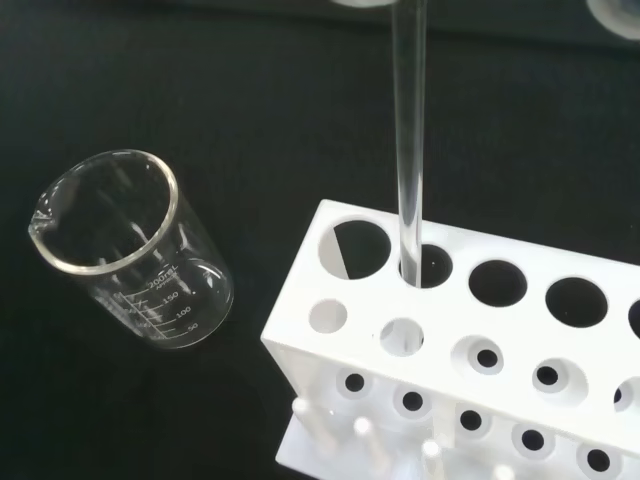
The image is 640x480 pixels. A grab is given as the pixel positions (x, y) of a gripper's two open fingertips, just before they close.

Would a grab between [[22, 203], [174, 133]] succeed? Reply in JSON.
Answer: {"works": false, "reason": "misses"}

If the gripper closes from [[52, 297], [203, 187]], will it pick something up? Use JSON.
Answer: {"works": true}

